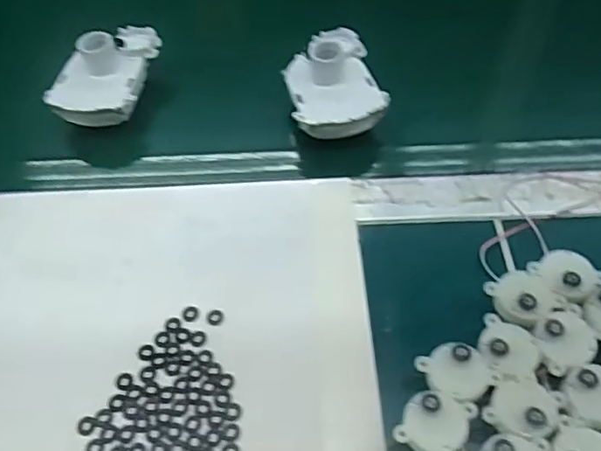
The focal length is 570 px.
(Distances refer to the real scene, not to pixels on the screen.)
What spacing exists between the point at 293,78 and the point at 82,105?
167mm

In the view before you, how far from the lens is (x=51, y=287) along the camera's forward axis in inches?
14.89

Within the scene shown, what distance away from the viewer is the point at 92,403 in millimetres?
331

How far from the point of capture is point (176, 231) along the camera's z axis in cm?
40.3

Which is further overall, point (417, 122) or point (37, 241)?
point (417, 122)

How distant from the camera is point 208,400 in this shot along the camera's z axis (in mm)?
332

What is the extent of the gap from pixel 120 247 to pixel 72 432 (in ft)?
0.42

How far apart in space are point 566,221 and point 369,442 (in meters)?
0.21

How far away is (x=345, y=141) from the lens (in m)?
0.45

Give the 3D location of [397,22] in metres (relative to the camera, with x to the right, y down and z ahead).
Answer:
(0.170, -0.359, 1.009)

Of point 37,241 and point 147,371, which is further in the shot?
point 37,241

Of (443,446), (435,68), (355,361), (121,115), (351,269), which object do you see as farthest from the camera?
(435,68)

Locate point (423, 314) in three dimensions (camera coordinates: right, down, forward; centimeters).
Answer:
(7.6, 5.5, 35.6)

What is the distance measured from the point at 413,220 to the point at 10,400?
28.4cm

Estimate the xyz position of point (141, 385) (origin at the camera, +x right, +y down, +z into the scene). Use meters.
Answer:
(-0.095, 0.096, 0.338)

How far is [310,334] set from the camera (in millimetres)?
354

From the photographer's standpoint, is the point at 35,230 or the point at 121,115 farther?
the point at 121,115

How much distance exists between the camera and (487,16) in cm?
92.5

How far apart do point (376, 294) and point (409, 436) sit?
99 millimetres

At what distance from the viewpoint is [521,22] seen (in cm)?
87.3

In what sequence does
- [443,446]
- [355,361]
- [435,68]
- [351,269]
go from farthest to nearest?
[435,68] > [351,269] > [355,361] > [443,446]

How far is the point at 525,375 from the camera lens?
313mm

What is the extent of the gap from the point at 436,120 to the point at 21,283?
812mm
